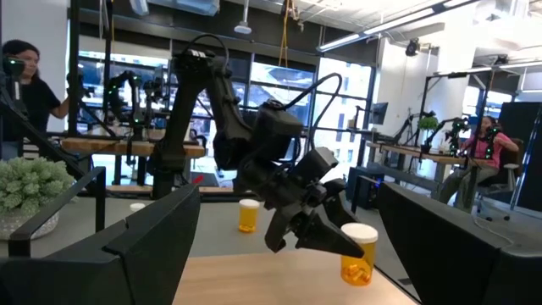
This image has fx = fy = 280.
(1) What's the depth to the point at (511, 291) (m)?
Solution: 0.058 m
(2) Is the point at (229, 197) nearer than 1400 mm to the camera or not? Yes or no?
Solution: yes
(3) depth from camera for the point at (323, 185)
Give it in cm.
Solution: 37.9 cm
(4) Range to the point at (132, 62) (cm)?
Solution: 375.6 cm
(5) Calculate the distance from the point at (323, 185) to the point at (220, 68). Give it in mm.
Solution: 288 mm
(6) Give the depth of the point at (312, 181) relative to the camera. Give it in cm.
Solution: 36.6 cm
